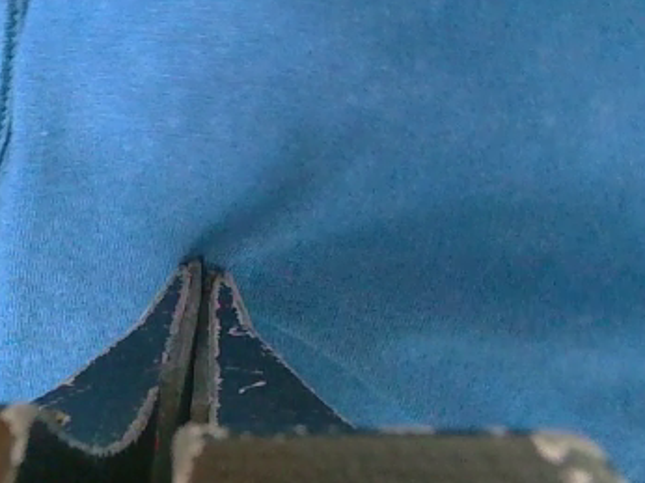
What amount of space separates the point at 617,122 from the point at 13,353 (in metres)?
0.128

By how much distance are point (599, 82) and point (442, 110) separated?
2.8 cm

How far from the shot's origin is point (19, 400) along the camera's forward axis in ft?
0.511

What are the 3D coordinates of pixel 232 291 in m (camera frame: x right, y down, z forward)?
(-0.016, 0.009, 0.128)

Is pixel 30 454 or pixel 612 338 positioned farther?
pixel 612 338

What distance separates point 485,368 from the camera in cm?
15.9

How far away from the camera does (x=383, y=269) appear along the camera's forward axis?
0.149 m

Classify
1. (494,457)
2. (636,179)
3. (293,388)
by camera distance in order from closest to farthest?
(494,457) → (293,388) → (636,179)

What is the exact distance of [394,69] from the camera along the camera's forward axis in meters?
0.130

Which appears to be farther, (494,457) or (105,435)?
(105,435)

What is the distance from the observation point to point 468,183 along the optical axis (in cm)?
13.9

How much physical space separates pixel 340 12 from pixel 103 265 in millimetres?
67

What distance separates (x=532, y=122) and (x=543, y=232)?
0.023 m

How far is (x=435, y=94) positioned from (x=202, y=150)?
4.3 centimetres

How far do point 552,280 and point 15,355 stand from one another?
11.2 cm

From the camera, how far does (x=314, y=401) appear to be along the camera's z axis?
8.5cm

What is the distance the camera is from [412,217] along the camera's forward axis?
142 mm

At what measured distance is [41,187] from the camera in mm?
137

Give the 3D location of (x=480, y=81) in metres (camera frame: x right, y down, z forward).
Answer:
(0.028, -0.029, 0.132)

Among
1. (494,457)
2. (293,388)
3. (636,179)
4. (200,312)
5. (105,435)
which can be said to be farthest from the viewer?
(636,179)

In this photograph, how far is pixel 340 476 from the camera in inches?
1.30

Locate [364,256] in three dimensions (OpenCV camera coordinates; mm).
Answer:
(8, 3, 147)

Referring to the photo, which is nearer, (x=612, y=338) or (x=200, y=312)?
(x=200, y=312)
